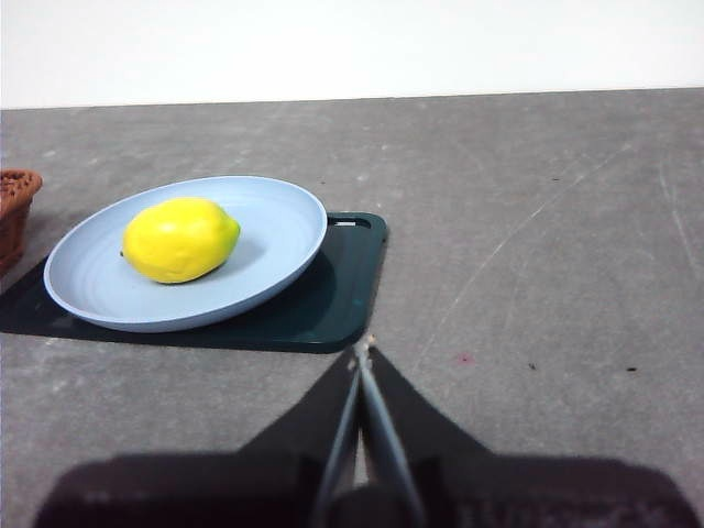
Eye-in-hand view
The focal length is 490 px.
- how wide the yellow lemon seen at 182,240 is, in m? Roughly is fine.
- 0.07 meters
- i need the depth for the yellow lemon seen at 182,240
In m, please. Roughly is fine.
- 0.33 meters
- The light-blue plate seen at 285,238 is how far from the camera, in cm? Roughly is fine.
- 39 centimeters
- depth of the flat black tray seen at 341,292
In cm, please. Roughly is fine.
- 34 centimeters
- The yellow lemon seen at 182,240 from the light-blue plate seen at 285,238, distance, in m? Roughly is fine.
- 0.08 meters
